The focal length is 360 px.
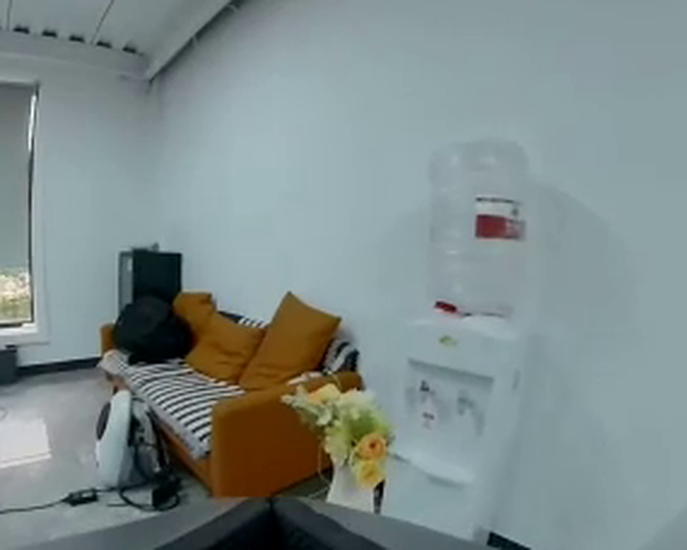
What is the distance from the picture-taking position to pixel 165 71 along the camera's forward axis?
2.900 m

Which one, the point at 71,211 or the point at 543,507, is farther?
the point at 71,211

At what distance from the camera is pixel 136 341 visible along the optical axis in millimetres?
1826

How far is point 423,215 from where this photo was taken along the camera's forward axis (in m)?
1.324

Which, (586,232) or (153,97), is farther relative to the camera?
(153,97)

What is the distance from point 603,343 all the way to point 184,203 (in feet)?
8.667

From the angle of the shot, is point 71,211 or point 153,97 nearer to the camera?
point 71,211

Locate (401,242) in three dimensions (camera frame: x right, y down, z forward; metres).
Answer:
(0.217, -0.122, 1.386)

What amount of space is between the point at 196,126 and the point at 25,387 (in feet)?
7.836

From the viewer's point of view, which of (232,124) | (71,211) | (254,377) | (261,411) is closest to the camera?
(261,411)

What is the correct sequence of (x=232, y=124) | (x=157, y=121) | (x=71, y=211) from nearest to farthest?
1. (x=232, y=124)
2. (x=71, y=211)
3. (x=157, y=121)

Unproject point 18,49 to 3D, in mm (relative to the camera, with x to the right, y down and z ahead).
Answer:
(-2454, -1912, 1993)

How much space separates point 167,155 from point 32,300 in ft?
5.603

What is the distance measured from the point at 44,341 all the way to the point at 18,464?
5.155ft

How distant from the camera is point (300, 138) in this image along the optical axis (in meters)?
1.742

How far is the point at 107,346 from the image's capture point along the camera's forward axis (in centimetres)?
205.7

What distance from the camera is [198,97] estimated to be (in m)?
2.452

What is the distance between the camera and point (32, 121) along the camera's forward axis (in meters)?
2.320

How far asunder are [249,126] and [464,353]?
5.749 feet

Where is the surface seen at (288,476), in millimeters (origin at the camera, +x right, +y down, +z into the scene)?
(-186, 740, 1211)

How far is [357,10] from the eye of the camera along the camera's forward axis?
148.9cm

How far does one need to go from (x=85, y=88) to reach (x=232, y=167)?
1.869m

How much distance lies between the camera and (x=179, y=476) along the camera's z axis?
1.274 m
